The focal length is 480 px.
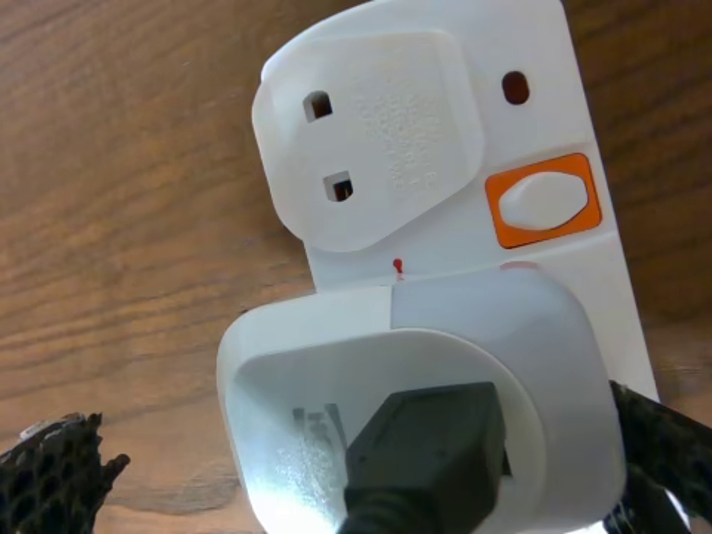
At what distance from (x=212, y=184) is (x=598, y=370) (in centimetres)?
11.7

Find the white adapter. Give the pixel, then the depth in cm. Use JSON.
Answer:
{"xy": [444, 349], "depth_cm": 7.2}

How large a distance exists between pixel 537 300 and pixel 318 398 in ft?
0.125

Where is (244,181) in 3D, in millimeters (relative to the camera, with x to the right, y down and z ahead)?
(-34, -26, 145)

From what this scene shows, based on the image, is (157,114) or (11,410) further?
(11,410)

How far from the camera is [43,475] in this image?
0.236ft

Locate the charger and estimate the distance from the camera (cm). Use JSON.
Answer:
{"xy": [424, 442], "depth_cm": 5.5}

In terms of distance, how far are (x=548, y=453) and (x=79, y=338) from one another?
16.3cm

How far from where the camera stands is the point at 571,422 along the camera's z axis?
7.2 cm

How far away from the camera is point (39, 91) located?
16.1 cm

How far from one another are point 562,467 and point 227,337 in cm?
6.0

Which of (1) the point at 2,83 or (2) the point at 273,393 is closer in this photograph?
(2) the point at 273,393

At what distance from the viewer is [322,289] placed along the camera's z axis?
0.372ft

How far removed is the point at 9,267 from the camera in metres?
0.175

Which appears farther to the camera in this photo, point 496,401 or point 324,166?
point 324,166

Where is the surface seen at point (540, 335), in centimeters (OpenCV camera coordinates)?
(2.7, 1.0, 7.3)

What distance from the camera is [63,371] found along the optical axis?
17.4 cm

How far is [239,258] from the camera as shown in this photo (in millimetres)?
148

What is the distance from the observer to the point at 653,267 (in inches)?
4.63
